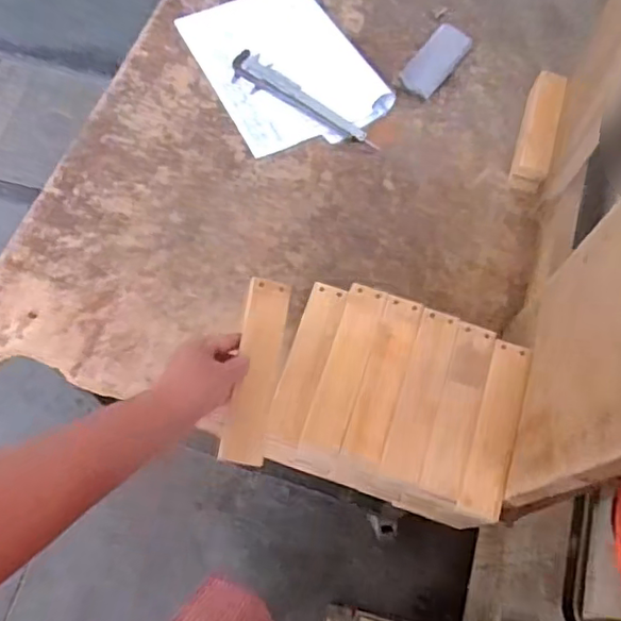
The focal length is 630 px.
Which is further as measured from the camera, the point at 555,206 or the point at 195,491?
the point at 195,491

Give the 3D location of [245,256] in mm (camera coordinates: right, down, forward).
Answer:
(-89, -73, 861)

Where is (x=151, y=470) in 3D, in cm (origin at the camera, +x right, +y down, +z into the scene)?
(-34.0, 34.2, 135.4)

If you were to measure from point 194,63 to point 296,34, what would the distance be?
0.550 ft

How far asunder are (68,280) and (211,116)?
0.332 metres

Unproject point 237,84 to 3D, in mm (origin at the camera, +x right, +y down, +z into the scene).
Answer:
(-113, -351, 982)

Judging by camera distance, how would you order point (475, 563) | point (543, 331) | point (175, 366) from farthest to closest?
1. point (475, 563)
2. point (543, 331)
3. point (175, 366)

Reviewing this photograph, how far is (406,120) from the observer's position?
963 millimetres

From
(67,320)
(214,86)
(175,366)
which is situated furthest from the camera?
(214,86)

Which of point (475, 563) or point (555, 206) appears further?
point (475, 563)

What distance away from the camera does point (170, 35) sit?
101.9 centimetres

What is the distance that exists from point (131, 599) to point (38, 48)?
159.8 centimetres

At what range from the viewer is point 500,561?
1.099 metres

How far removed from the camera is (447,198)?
923 millimetres

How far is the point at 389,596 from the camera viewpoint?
4.163 ft

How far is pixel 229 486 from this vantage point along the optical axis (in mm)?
1340

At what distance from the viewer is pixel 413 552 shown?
50.20 inches

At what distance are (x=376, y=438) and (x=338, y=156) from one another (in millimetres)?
472

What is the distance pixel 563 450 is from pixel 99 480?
1.176 feet

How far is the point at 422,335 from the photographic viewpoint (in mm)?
674

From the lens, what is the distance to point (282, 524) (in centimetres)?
134.4

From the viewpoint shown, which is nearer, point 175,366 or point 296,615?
point 175,366

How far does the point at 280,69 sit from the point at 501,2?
0.400 meters
